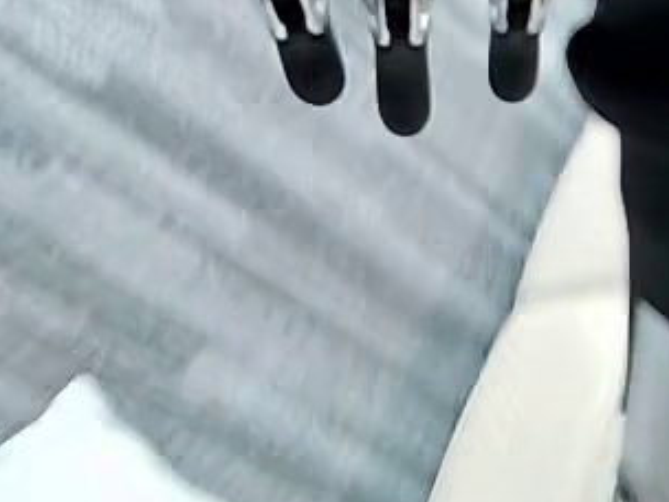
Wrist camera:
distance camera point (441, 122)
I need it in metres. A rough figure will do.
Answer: About 0.64 metres.
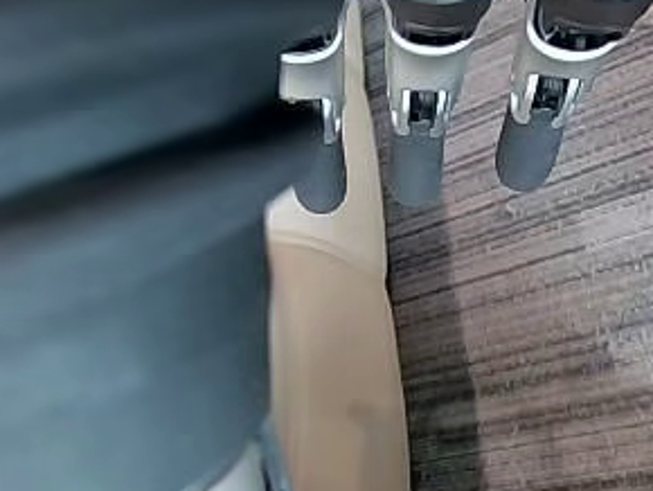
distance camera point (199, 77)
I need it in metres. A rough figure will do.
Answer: About 0.06 metres.
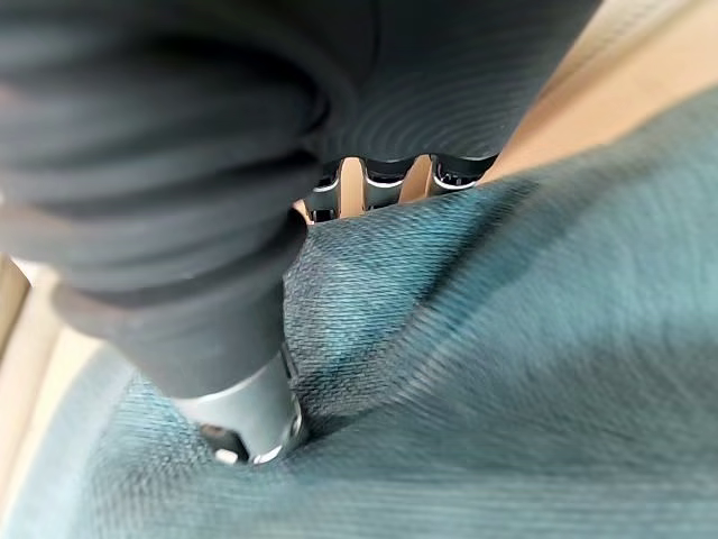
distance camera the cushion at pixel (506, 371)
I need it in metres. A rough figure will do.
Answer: About 0.09 metres.
